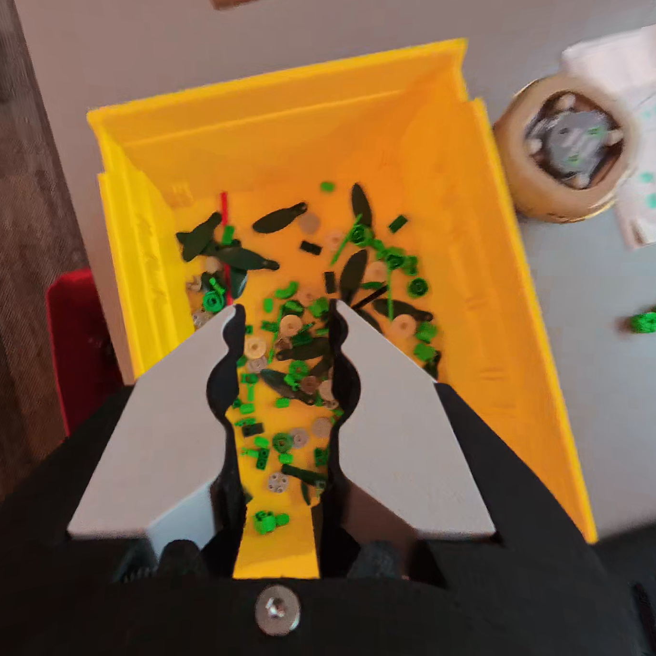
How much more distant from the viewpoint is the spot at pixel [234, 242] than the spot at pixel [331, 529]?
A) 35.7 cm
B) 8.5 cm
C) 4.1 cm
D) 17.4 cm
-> C) 4.1 cm
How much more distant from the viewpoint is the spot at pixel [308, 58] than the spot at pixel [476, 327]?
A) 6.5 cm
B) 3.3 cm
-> A) 6.5 cm
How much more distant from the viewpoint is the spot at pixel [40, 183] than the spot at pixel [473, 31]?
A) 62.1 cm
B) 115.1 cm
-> A) 62.1 cm
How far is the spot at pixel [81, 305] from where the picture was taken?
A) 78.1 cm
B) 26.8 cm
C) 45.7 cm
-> A) 78.1 cm
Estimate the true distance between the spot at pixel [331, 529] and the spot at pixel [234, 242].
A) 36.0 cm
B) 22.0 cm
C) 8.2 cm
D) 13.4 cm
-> B) 22.0 cm
